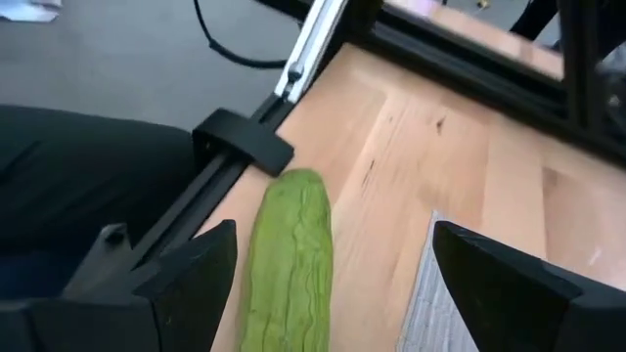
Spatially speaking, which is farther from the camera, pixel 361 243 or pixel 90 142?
pixel 90 142

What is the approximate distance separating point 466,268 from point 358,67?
0.757 ft

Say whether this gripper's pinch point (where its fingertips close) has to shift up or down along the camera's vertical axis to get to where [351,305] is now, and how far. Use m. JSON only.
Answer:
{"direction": "down", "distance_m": 0.046}

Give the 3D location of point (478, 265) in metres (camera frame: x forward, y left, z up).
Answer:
(0.083, -0.044, -0.023)

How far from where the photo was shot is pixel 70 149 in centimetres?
38.1

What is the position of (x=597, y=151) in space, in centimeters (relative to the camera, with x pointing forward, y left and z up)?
(27.9, -25.4, 2.4)

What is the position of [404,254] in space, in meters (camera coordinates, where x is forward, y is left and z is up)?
(0.184, -0.054, -0.045)

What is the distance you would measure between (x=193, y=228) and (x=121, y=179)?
0.960ft

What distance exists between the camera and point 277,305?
0.118m

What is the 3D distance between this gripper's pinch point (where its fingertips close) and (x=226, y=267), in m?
0.040

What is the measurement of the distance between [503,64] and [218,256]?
0.333 m

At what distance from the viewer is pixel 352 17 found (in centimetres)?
28.5

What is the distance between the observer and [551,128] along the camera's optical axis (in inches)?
11.06

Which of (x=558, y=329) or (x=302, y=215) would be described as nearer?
(x=558, y=329)

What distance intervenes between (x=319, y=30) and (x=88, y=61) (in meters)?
1.416

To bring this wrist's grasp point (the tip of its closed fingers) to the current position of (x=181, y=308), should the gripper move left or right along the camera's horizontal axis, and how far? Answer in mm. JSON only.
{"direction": "left", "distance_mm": 38}

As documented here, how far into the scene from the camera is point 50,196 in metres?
0.367

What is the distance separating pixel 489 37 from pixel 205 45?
137.1 cm

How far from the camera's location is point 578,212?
233 mm

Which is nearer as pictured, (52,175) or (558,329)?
(558,329)

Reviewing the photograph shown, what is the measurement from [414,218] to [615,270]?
5.62 inches

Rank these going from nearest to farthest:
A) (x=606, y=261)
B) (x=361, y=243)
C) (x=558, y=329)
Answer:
1. (x=558, y=329)
2. (x=361, y=243)
3. (x=606, y=261)

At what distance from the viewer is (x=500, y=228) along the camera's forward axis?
8.25 inches

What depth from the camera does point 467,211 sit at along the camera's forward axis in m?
0.212

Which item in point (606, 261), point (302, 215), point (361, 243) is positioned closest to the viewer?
point (302, 215)

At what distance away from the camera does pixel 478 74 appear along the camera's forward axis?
0.297 m

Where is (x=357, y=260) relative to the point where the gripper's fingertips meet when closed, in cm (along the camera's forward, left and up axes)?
(6.6, -1.5, -2.7)
